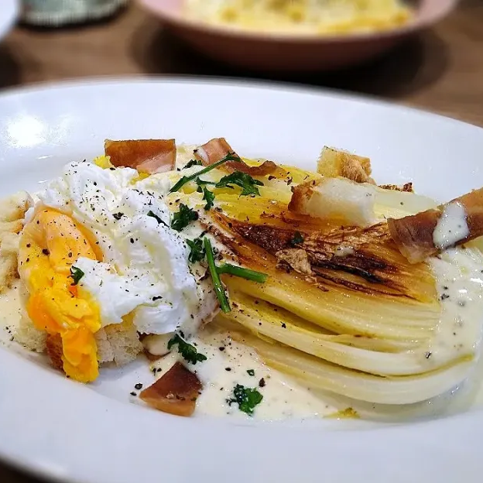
- Find the depth of the ham piece at (428, 221). Roughly is fine.
- 30 cm.
- Tell me the distance from the camera to the bread crouton at (107, 346). Roughly is fine.
- 30 cm.
- Which sits further from the lens, the green herb garnish at (227, 272) or the surface at (482, 442)?
- The green herb garnish at (227, 272).
- From the camera, how far is the yellow yolk at (59, 289)? Roughly is fine.
- 30 cm.
- The surface at (433, 384) — depth? Roughly is fine.
- 29 cm.
- depth of the surface at (346, 240)
Roughly is fine.
- 31 cm.
